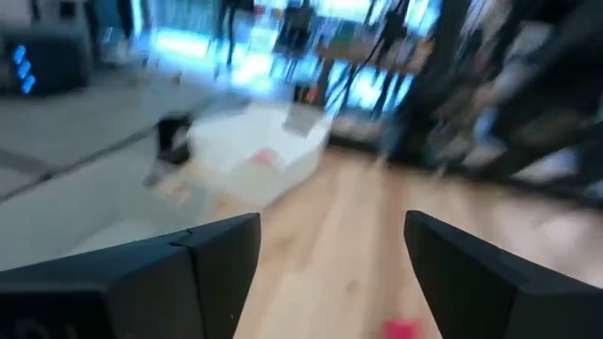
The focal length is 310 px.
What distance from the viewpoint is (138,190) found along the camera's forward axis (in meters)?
0.346

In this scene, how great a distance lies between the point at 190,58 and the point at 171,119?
159.79 inches

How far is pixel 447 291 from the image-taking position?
0.081m

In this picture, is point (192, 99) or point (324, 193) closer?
point (324, 193)

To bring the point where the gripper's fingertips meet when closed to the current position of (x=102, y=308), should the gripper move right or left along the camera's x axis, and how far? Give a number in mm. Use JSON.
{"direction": "left", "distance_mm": 34}

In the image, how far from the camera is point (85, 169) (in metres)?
0.305

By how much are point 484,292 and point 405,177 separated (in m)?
0.514

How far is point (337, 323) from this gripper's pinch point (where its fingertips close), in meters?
0.216

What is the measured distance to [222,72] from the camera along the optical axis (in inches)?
152.35

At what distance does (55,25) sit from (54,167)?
5.869 feet

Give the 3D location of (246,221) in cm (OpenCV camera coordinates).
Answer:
(-1.8, 1.5, 9.4)

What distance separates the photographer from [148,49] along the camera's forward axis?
13.273 ft

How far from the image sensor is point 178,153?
19.22 inches

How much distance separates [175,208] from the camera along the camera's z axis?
1.109 ft

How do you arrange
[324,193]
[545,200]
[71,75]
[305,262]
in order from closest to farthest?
1. [305,262]
2. [324,193]
3. [545,200]
4. [71,75]

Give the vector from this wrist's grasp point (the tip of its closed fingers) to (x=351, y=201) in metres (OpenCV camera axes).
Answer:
(0.062, 0.026, 0.357)

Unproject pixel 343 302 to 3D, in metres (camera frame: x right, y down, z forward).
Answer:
(0.039, 0.131, 0.307)

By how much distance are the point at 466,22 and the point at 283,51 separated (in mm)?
3321

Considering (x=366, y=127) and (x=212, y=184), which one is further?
(x=366, y=127)

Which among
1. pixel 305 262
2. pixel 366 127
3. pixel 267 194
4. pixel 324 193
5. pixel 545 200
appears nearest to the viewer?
pixel 305 262

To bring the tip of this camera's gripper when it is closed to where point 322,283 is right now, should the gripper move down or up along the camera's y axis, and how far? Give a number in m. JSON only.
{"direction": "down", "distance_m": 0.100}

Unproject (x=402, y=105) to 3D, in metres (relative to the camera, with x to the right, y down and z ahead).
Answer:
(0.187, -0.127, 0.580)

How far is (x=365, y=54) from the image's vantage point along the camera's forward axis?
71.74 inches

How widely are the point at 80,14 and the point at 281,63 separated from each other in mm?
2055

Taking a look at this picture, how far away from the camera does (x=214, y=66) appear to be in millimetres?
4035

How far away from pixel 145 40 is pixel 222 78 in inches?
60.04
